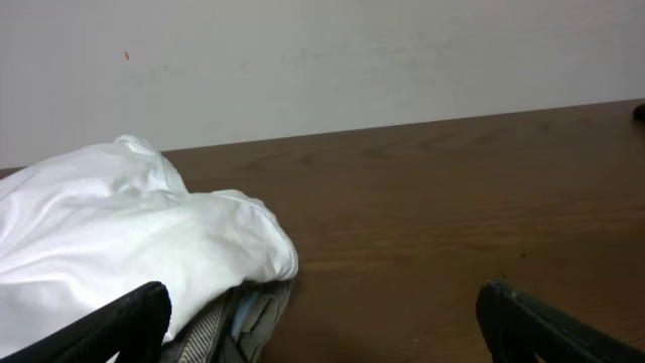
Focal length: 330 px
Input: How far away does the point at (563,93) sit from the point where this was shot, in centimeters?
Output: about 67.2 centimeters
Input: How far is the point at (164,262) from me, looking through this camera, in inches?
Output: about 8.2 inches
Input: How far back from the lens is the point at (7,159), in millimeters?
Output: about 562 millimeters
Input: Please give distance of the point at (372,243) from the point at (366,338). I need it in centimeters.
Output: about 11.4 centimeters
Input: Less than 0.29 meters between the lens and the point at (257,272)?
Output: yes
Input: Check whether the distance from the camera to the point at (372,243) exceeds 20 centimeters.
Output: yes
